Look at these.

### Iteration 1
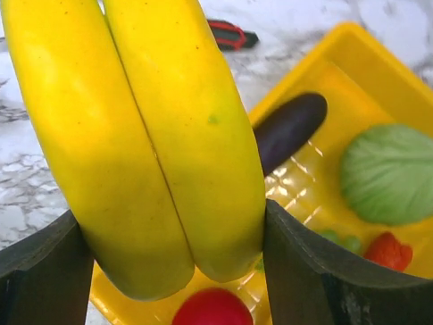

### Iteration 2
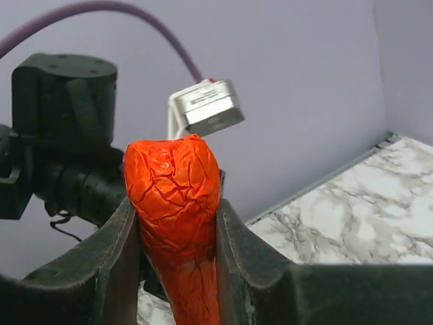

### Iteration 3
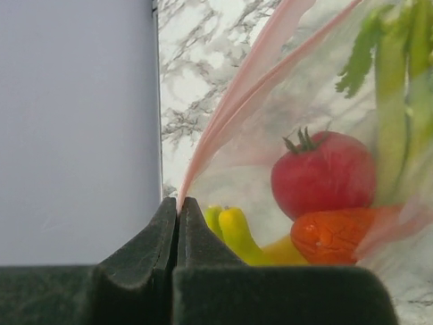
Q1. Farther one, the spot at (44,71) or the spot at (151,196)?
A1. The spot at (151,196).

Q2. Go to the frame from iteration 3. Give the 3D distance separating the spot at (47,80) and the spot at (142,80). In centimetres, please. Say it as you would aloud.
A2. Twenty-one centimetres.

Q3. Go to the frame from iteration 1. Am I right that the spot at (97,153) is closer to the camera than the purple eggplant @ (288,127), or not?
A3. Yes.

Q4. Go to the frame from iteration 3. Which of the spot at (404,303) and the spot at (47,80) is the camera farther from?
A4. The spot at (47,80).

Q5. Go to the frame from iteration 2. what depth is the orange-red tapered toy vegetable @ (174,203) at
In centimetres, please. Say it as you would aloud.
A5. Twelve centimetres.

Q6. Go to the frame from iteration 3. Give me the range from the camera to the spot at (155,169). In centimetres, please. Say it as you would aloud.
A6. Seventy-five centimetres.

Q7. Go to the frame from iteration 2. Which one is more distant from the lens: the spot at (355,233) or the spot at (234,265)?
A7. The spot at (355,233).

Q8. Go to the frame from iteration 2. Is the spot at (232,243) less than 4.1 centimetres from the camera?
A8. No.

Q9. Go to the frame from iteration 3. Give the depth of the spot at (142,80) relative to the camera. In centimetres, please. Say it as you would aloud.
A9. Seventy-seven centimetres.

